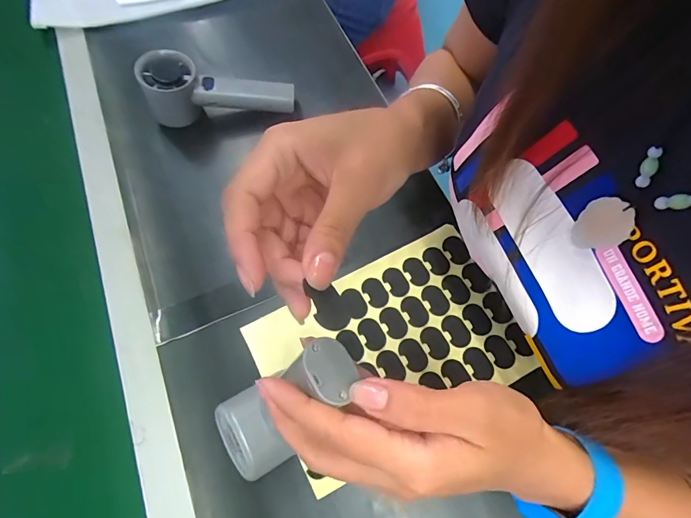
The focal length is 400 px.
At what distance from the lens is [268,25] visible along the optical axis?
517 millimetres

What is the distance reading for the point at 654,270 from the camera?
0.598 ft

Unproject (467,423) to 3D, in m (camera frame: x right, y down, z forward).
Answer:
(0.053, 0.071, 0.173)

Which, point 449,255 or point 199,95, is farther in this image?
point 199,95

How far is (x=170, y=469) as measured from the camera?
311 mm

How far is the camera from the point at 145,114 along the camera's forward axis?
0.49 metres

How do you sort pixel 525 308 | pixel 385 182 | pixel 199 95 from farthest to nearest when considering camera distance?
pixel 199 95
pixel 525 308
pixel 385 182

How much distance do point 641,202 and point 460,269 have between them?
0.20m

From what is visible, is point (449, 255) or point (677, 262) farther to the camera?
point (449, 255)

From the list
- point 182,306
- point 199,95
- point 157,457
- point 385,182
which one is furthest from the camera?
point 199,95

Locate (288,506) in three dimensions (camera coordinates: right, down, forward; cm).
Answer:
(-4.5, 19.3, 31.3)

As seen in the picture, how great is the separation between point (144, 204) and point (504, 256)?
1.147ft

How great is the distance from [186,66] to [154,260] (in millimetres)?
211

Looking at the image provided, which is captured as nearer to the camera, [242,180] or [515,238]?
[242,180]

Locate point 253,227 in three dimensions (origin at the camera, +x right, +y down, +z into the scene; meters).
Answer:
(-0.040, -0.013, 0.172)

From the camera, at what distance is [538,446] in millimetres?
191

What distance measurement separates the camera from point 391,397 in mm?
178

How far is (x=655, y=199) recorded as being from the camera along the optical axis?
6.80 inches

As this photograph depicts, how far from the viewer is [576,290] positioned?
0.21 meters

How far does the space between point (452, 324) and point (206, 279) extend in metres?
0.23

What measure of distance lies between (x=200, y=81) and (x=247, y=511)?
0.41m

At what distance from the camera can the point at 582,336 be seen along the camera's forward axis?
0.21 metres

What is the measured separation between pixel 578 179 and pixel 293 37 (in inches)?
17.89
